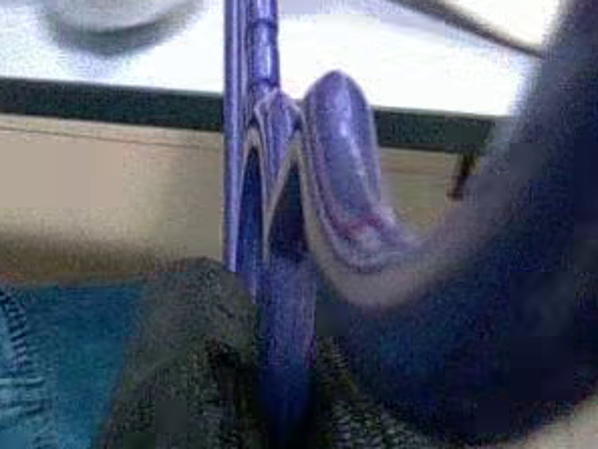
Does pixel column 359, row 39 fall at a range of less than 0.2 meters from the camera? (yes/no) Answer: no
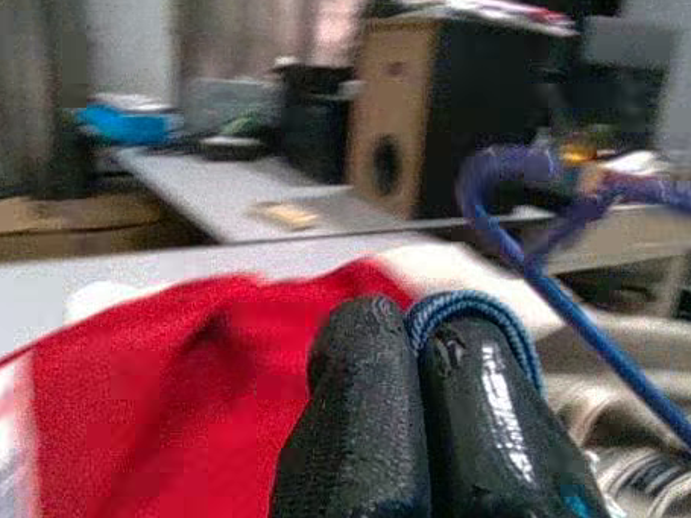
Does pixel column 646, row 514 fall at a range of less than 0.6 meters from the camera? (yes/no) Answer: yes
